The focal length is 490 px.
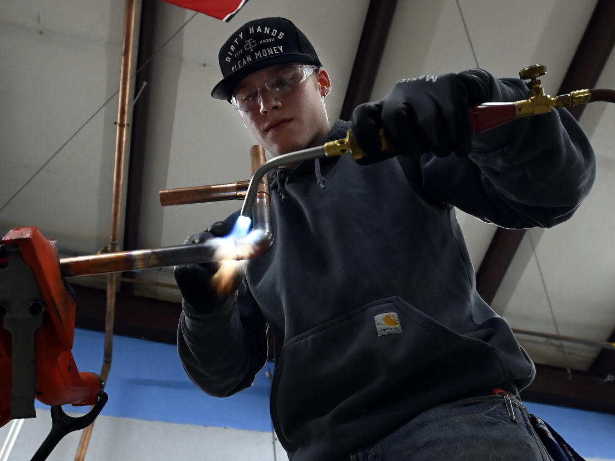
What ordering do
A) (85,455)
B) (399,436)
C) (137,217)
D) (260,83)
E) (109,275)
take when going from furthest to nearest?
(137,217) → (109,275) → (85,455) → (260,83) → (399,436)

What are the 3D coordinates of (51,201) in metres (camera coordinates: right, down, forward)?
(-1.73, -0.19, 3.36)

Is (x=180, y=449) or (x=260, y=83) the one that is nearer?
(x=260, y=83)

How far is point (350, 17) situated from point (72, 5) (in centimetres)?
157

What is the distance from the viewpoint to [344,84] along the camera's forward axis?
3.10 metres

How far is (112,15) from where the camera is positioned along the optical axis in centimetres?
279

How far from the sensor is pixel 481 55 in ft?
9.64

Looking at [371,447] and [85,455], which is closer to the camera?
[371,447]

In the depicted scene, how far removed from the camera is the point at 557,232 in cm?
351

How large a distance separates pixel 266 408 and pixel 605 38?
2.90 m

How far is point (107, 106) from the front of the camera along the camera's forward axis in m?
3.01

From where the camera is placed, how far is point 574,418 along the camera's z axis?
11.7 feet

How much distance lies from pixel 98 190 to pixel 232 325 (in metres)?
2.66

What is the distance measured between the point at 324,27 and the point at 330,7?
11cm

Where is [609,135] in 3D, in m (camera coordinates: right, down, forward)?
(1.93, -0.61, 3.12)

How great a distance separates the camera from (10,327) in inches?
28.0

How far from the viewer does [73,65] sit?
2.91m

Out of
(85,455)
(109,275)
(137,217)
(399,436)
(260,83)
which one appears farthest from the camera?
(137,217)

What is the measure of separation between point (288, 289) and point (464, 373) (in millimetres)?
334

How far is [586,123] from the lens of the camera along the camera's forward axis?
3117 mm

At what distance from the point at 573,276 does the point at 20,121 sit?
3988mm

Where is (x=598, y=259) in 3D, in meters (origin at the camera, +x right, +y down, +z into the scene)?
(2.17, 0.21, 3.66)
